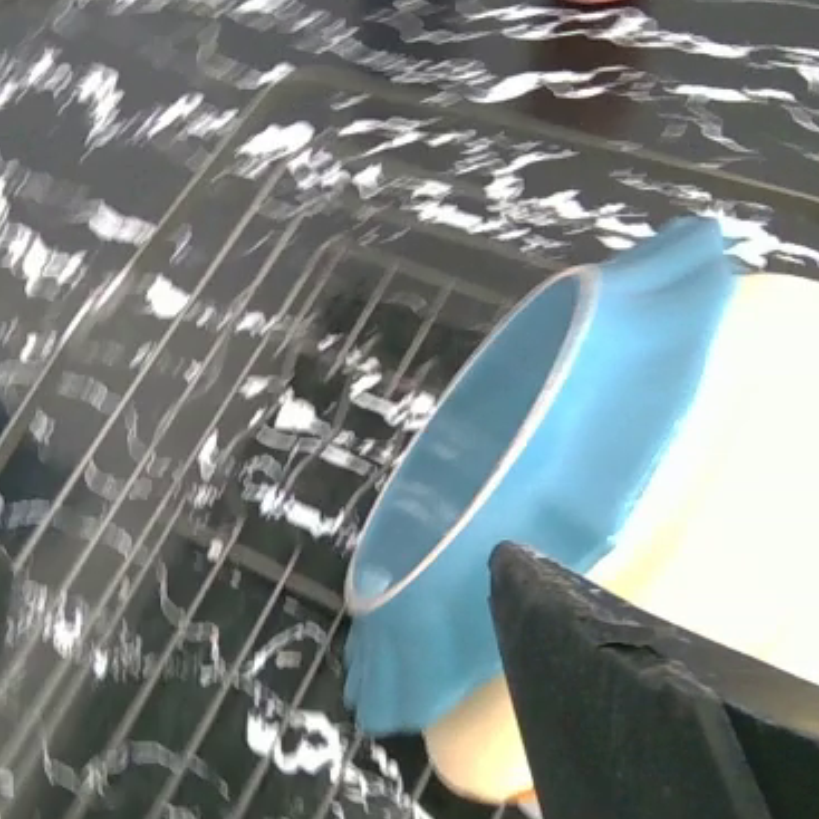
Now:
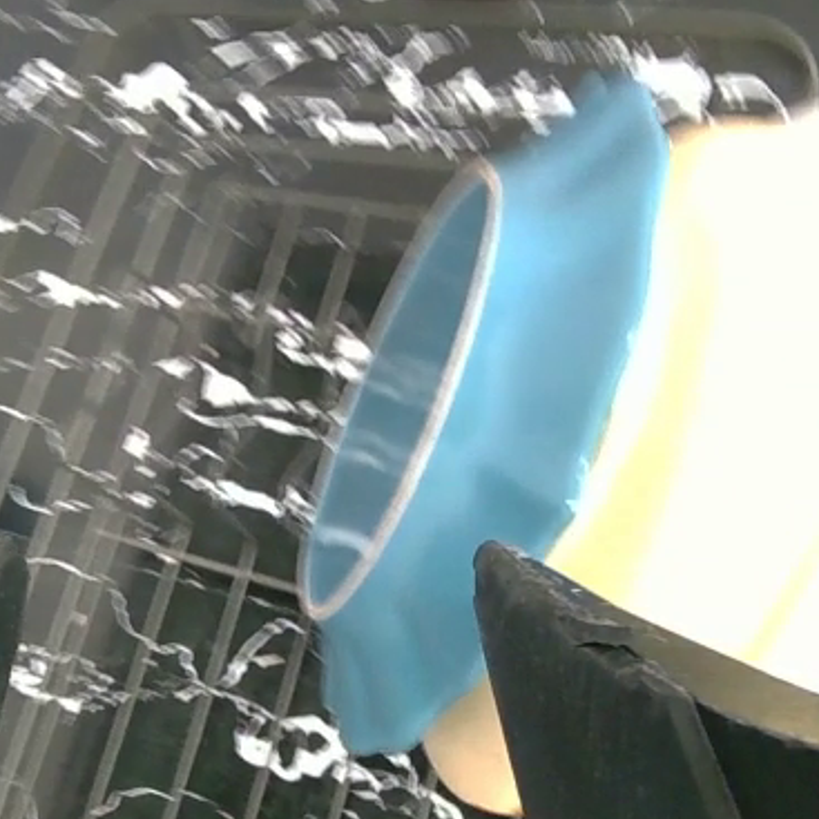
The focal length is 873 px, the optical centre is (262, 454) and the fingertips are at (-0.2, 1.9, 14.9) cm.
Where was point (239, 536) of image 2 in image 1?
[288, 540]
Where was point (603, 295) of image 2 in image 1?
[664, 385]
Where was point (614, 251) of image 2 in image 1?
[678, 352]
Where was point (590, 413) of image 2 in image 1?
[640, 470]
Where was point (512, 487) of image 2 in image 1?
[566, 518]
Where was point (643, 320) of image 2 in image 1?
[691, 411]
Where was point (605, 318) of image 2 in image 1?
[666, 399]
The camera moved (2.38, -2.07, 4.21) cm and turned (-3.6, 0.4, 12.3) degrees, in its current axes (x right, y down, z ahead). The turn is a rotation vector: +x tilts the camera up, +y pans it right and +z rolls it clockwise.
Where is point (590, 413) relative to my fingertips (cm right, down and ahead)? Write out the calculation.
Match in image 1: (640, 470)
Lens distortion: small
With the camera's turn undone = (640, 470) rotated by (3.6, -0.4, -12.3) degrees = (623, 335)
Disparity in y = 335 - 413 = -78 px
Pixels from centre = 335 - 454 = -119 px
Depth = (focal length * move down - pixels from centre * move ahead) / disparity = (873 * (-2.07) - (-119) * 4.21) / (-78) = (-1807.11 - (-500.99)) / (-78) = -1306.12 / (-78) = 16.7 cm
Right of the camera = (x - centre x) * depth / focal length = (590 - 262) * 16.7 / 873 = 6.3 cm
Down from the camera = (y - centre y) * depth / focal length = (413 - 454) * 16.7 / 873 = -0.8 cm
Offset = (right, down, depth) - fingertips = (6.3, -0.8, 16.7) - (-0.2, 1.9, 14.9) = (6.5, -2.7, 1.8) cm
Is that point where the fingertips would close? no
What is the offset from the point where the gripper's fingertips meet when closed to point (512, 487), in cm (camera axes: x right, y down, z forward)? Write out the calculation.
Match in image 1: (566, 518)
Lens distortion: small
With the camera's turn undone = (566, 518) rotated by (3.6, -0.4, -12.3) degrees = (560, 398)
Disparity in y = 398 - 487 = -89 px
Pixels from centre = 398 - 454 = -56 px
Depth = (focal length * move down - pixels from centre * move ahead) / disparity = (873 * (-2.07) - (-56) * 4.21) / (-89) = (-1807.11 - (-235.76)) / (-89) = -1571.35 / (-89) = 17.7 cm
Right of the camera = (x - centre x) * depth / focal length = (512 - 262) * 17.7 / 873 = 5.1 cm
Down from the camera = (y - centre y) * depth / focal length = (487 - 454) * 17.7 / 873 = 0.7 cm
Offset = (right, down, depth) - fingertips = (5.1, 0.7, 17.7) - (-0.2, 1.9, 14.9) = (5.3, -1.2, 2.8) cm
Is that point where the fingertips would close? no
